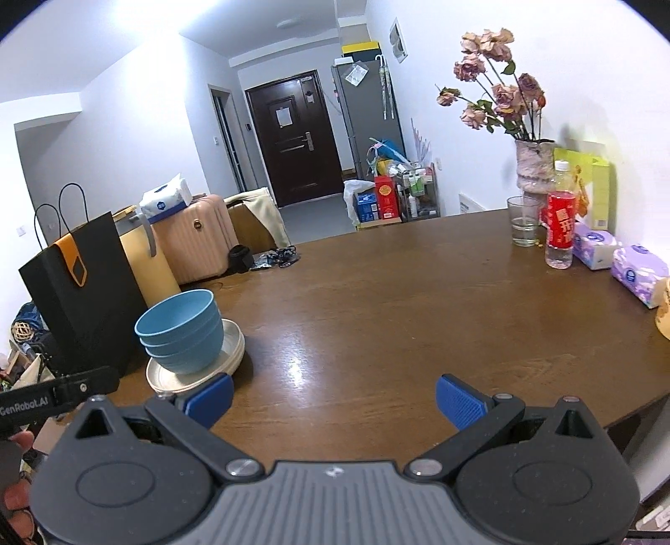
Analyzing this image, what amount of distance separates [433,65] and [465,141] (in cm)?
55.0

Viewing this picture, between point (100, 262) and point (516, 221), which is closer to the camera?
point (100, 262)

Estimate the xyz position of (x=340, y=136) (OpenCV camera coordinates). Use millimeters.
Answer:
(65, -2677, 4535)

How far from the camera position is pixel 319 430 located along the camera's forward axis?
0.370 meters

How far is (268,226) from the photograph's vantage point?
1070 millimetres

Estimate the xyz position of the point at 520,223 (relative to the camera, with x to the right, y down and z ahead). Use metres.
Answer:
(0.432, -0.184, 0.623)

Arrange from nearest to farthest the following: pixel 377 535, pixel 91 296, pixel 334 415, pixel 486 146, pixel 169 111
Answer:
pixel 377 535
pixel 334 415
pixel 91 296
pixel 486 146
pixel 169 111

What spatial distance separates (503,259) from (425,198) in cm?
176.1

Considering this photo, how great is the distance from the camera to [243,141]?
400.3 cm

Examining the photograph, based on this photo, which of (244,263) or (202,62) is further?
(202,62)

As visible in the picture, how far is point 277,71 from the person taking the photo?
148.64 inches

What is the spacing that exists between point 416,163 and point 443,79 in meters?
1.062

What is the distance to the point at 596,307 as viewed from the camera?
15.94 inches

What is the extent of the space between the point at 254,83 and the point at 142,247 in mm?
4632

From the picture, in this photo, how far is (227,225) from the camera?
89.6 cm

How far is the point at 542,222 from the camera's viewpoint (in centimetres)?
68.4

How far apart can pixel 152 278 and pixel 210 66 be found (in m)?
3.769

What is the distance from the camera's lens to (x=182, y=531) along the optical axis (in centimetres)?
3.5

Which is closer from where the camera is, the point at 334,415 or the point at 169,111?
the point at 334,415

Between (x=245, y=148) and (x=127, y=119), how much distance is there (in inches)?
79.91

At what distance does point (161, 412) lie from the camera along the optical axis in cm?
7.3

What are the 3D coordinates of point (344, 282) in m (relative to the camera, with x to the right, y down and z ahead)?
(0.017, -0.042, 0.688)

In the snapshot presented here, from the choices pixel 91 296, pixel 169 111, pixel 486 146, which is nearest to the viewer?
pixel 91 296
